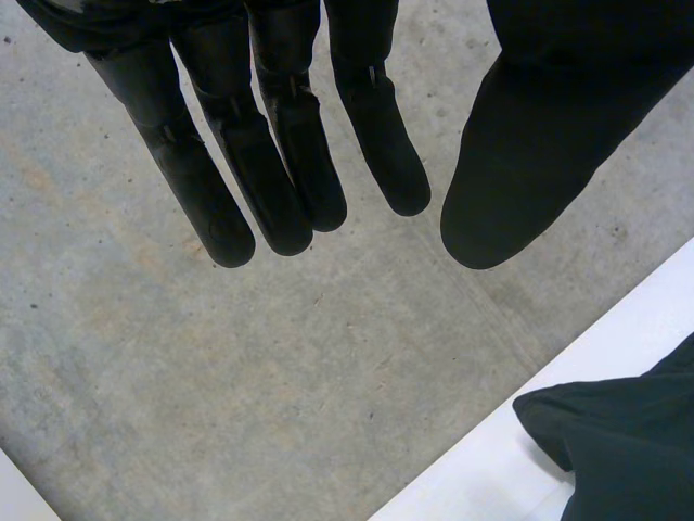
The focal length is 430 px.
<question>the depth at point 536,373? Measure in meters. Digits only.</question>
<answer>0.569</answer>
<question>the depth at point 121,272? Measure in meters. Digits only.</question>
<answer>0.520</answer>
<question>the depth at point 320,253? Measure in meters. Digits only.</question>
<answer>0.545</answer>
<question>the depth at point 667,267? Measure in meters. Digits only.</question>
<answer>0.575</answer>
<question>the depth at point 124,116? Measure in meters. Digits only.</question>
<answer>0.524</answer>
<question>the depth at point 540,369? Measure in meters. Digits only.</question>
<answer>0.570</answer>
